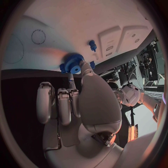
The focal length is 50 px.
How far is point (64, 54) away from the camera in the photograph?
106mm

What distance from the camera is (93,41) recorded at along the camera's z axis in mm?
90

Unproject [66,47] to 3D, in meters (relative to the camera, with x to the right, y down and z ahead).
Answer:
(-0.036, -0.063, 0.087)

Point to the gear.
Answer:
(72, 64)

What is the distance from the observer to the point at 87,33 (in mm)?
70

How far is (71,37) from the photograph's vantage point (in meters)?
0.07

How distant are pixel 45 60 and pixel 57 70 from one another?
7.1 cm

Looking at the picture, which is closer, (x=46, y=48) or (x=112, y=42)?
(x=46, y=48)

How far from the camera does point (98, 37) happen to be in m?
0.08

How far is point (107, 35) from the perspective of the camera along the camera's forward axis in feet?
0.23

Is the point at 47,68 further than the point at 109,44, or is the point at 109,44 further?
the point at 47,68

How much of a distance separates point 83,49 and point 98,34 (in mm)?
49

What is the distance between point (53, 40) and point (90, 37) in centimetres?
7.3

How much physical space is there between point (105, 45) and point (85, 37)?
59 mm

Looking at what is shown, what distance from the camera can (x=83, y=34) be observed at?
2.78 inches

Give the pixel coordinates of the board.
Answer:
(52, 31)

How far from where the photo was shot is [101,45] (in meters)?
0.10

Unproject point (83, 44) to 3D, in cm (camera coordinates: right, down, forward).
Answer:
(0.2, -7.4, 9.5)
